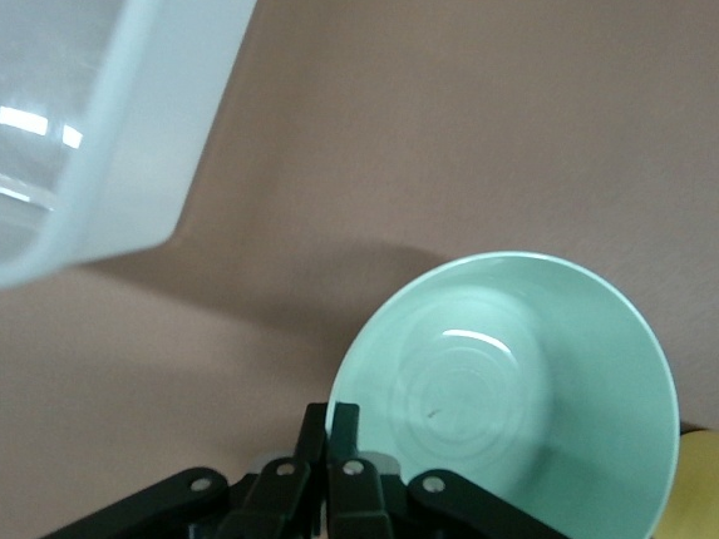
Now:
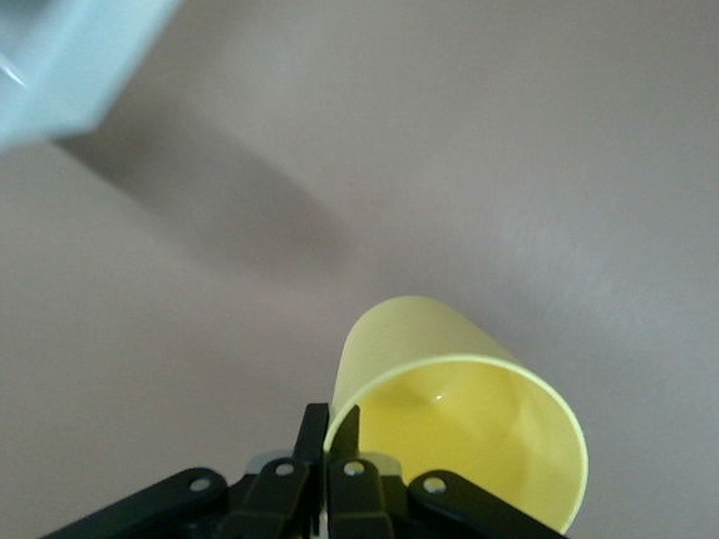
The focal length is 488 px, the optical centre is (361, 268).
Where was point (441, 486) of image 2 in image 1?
on the gripper
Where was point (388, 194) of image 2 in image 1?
[595, 183]
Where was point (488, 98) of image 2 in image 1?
[680, 9]
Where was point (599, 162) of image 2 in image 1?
out of view
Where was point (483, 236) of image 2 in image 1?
out of view
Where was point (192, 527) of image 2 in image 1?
on the gripper
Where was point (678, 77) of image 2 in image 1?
out of view
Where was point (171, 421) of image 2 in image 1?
out of view
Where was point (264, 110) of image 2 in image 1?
[392, 124]
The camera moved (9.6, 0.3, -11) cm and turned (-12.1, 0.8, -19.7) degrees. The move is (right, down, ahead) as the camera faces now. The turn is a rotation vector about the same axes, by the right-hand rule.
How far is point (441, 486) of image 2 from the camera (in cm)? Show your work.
In image 1: it moves with the camera, so can't triangulate
Depth ≈ 10.8 cm
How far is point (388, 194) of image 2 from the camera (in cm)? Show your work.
In image 1: (595, 183)
Lens distortion: small
Without the rotation = (595, 183) rotated by (12.1, -0.8, 19.7) degrees = (630, 163)
Shift in x = 630 − 388 = 242 px
Pixels from centre = 630 − 361 = 269 px
Depth = (focal length × move right − pixels from centre × move ahead) / shift = (488 × 9.6 − 269 × (-11)) / 242 = (4684.8 − (-2959)) / 242 = 7643.8 / 242 = 31.6 cm
